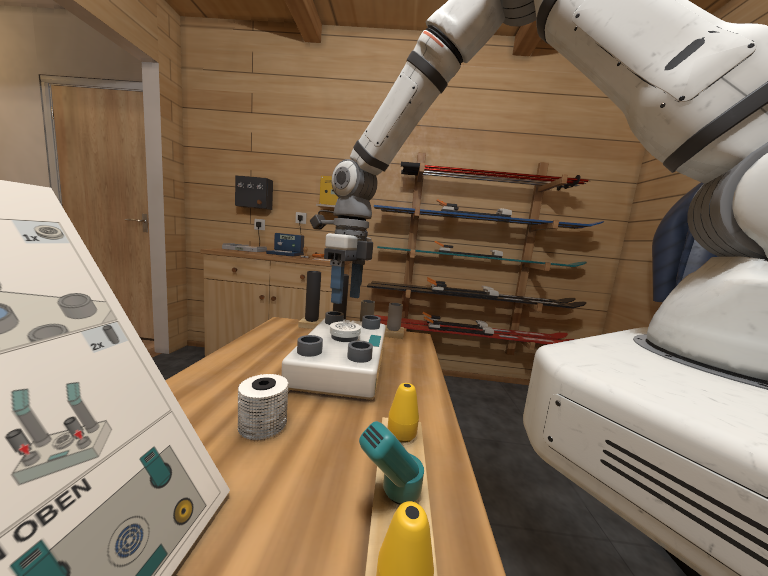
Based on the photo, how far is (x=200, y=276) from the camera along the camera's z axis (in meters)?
2.32

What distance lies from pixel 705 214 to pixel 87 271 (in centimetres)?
57.1

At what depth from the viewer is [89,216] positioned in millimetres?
2322

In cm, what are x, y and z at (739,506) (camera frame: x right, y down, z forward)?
(19.0, 11.7, 15.0)

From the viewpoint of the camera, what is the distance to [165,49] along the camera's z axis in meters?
1.92

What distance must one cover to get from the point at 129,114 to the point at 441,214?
2525mm

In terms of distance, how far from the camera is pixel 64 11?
2.05 meters

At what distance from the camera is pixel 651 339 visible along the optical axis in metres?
0.32

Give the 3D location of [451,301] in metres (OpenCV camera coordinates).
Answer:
(0.536, 0.107, 2.220)

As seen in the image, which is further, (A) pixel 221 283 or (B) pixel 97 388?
(A) pixel 221 283

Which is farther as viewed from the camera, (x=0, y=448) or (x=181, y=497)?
(x=181, y=497)

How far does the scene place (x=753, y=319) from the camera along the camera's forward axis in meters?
0.24

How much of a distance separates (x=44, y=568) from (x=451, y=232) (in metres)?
2.18

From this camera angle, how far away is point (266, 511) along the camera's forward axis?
0.824 ft

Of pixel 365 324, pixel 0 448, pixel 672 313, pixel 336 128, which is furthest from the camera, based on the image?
pixel 336 128

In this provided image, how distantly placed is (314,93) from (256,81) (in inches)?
17.26

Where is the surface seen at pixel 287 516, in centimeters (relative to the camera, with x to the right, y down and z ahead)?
(-8.6, 20.3, 24.9)

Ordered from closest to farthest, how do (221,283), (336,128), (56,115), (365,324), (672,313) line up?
1. (672,313)
2. (365,324)
3. (221,283)
4. (336,128)
5. (56,115)

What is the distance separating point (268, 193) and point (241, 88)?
785 millimetres

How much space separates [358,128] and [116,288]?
244.9cm

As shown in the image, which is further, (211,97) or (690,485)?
(211,97)

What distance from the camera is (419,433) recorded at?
350 millimetres

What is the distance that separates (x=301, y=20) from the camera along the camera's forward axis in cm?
178.1
